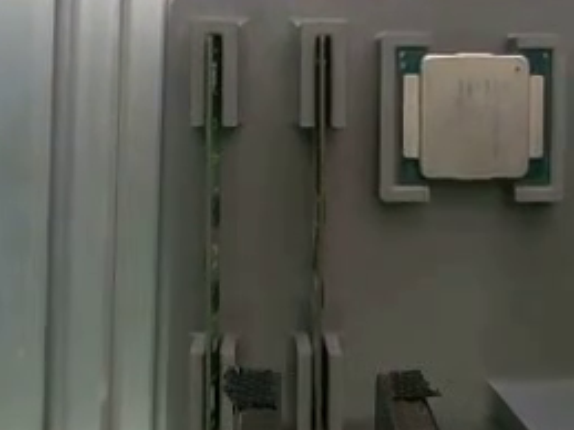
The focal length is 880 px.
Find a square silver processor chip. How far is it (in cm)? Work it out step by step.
Pixel: (484, 100)
Opposite edges: (479, 54), (479, 178)
Apparent span = 178 - 54 = 124 px
Real span ≈ 4.3 cm
Distance from the camera = focal length * real span / apparent span = 880 * 4.3 / 124 = 30.5 cm
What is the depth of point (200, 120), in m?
0.29
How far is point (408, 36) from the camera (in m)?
0.30
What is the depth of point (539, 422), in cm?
28.3
